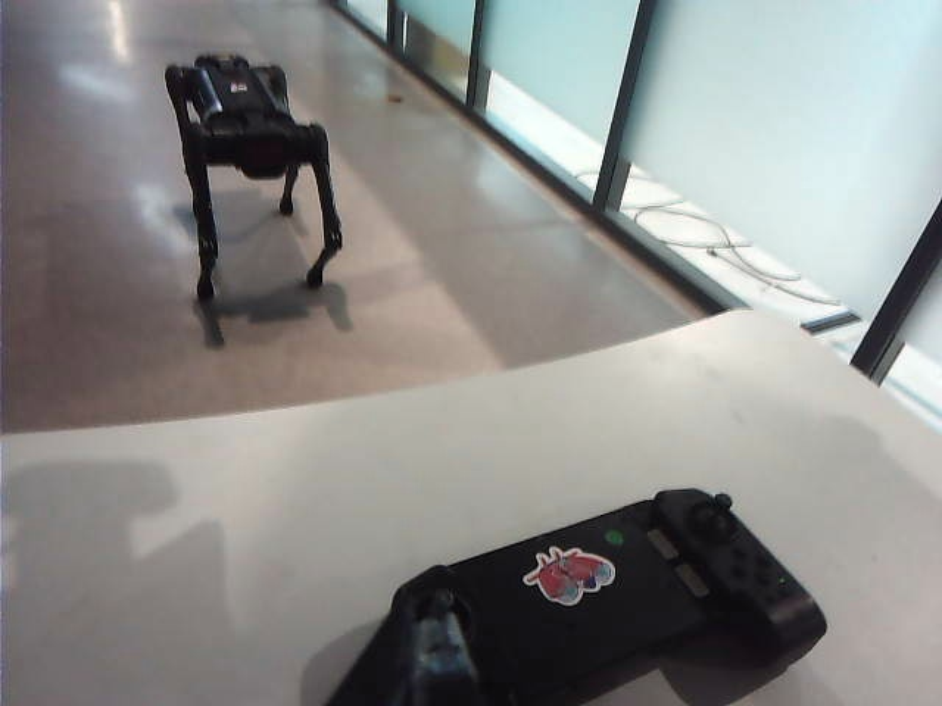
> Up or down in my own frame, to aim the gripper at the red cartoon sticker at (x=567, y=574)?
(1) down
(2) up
1
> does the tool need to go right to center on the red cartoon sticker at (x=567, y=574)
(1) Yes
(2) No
1
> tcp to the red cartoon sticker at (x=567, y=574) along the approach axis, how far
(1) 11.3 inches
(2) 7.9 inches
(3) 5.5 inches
2
